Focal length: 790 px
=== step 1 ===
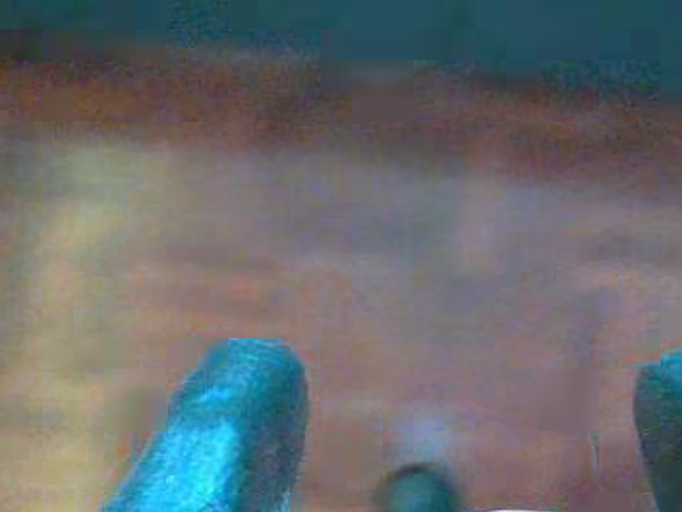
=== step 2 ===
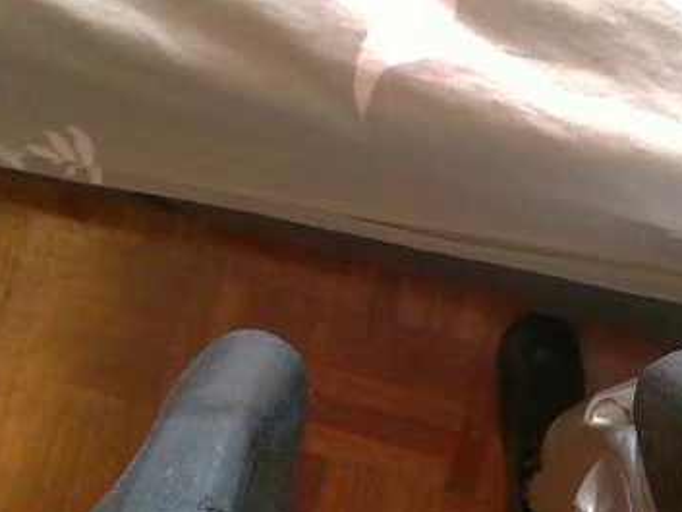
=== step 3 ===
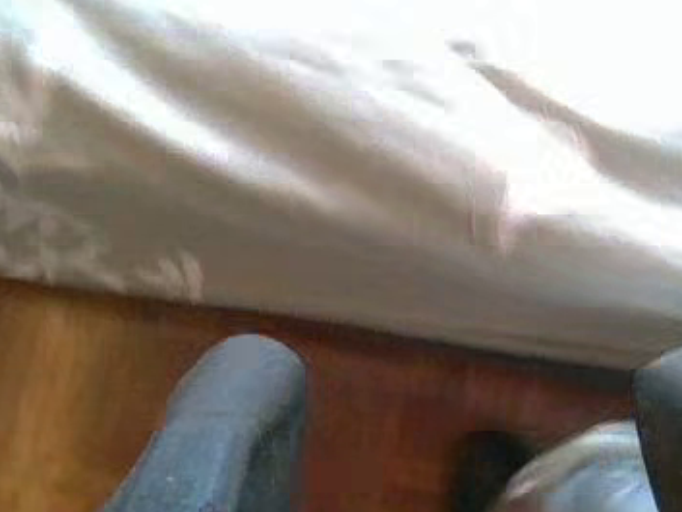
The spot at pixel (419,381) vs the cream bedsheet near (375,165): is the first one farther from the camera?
Yes

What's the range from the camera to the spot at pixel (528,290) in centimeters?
30.8 cm

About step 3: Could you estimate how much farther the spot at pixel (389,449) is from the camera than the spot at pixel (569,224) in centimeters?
38.8 cm

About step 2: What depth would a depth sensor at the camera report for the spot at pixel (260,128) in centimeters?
29.4 cm

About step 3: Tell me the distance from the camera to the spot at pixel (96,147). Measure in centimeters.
32.0 cm

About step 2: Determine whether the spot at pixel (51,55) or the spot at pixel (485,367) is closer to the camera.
The spot at pixel (51,55)

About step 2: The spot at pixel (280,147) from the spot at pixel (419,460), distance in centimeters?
42.6 cm

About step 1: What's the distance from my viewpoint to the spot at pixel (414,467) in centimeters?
61.8 cm

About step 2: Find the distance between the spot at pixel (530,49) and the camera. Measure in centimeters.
23.9 cm

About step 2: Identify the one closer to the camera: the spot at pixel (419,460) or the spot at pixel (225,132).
The spot at pixel (225,132)

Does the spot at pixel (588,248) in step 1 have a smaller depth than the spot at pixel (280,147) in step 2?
No

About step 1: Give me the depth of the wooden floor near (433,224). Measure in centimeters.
64.4 cm

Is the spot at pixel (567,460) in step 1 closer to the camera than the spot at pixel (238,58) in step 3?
No

